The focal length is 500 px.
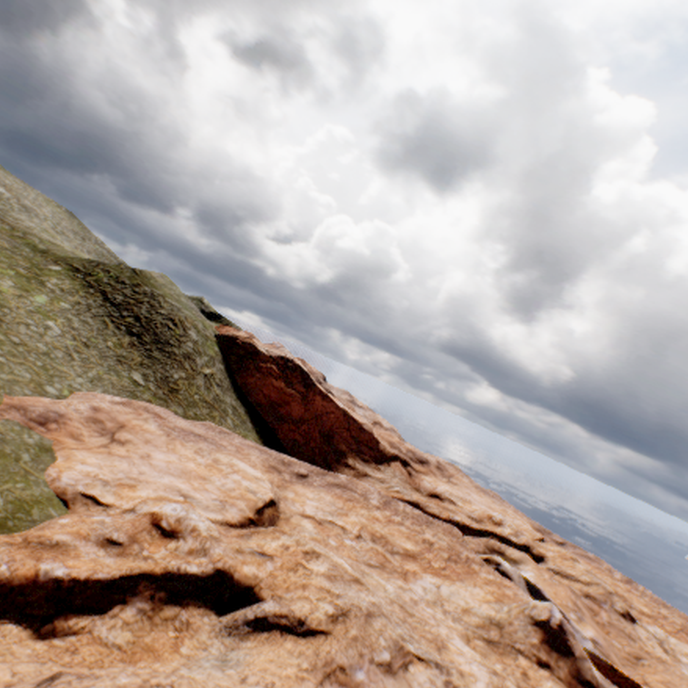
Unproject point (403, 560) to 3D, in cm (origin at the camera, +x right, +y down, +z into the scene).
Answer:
(394, 1493, 3534)

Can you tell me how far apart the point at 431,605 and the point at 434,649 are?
689 centimetres

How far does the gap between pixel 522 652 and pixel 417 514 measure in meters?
13.6

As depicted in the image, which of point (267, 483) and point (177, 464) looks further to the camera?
point (267, 483)

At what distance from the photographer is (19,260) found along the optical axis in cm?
4247

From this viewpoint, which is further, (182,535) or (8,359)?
(8,359)

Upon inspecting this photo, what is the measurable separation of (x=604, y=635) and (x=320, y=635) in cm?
3568

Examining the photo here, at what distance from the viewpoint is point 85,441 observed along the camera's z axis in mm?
27684

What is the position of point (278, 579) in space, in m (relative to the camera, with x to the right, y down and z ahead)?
(-2.90, 10.06, 21.43)

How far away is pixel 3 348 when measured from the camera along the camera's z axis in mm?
29697

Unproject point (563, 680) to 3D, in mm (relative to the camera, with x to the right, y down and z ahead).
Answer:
(11913, 18566, 29120)

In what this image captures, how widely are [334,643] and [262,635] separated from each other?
272cm

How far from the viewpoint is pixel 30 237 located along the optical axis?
2012 inches

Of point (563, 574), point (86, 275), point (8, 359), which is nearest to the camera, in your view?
point (8, 359)

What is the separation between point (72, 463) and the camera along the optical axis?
2466 cm

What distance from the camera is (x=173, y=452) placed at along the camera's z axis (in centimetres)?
3108

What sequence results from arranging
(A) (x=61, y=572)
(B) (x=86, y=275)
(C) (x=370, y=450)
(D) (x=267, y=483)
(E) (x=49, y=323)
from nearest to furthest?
(A) (x=61, y=572), (D) (x=267, y=483), (E) (x=49, y=323), (B) (x=86, y=275), (C) (x=370, y=450)

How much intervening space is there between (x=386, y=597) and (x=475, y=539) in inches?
826

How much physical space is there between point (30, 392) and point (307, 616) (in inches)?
799

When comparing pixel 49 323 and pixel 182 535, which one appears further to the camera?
pixel 49 323

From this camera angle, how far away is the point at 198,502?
2653 cm

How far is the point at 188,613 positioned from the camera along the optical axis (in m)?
18.8

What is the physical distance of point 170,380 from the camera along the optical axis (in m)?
42.9
